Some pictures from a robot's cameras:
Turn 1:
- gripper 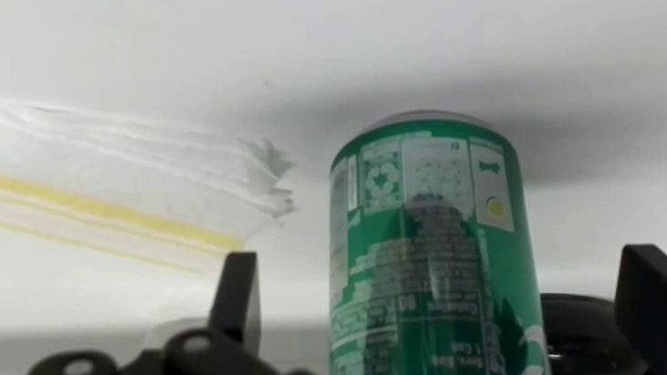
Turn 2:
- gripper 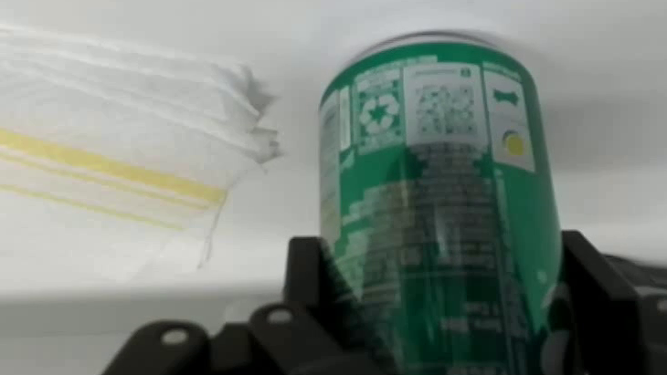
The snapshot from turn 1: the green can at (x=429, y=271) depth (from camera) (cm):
16.6
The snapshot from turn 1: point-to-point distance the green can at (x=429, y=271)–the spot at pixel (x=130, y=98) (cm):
9.4
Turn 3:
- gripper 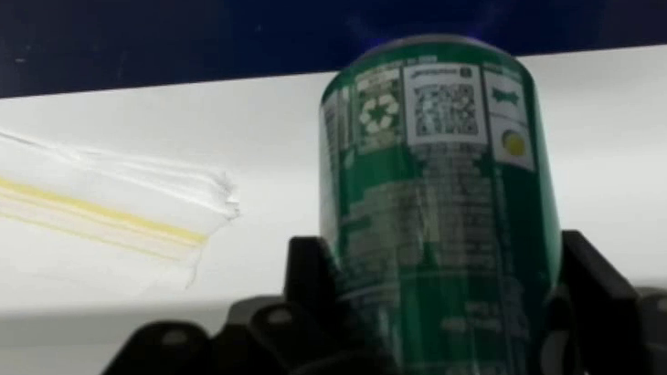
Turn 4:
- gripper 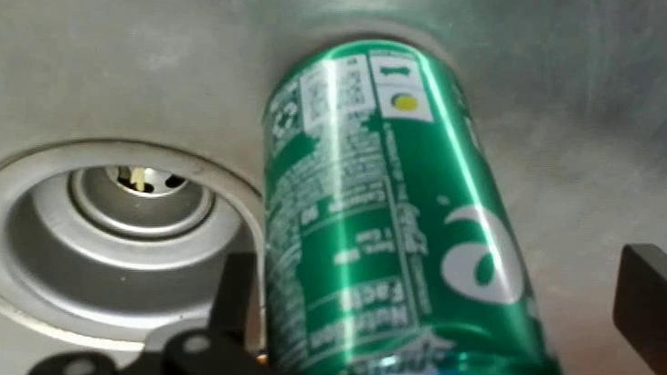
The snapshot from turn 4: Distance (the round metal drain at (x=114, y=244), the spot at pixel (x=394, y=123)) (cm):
16.9
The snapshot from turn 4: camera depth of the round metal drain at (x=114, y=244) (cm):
27.9
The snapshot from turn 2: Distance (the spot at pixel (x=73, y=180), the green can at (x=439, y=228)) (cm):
14.1
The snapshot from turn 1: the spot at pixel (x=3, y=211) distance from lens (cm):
23.8
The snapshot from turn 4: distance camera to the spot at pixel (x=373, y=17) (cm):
17.4
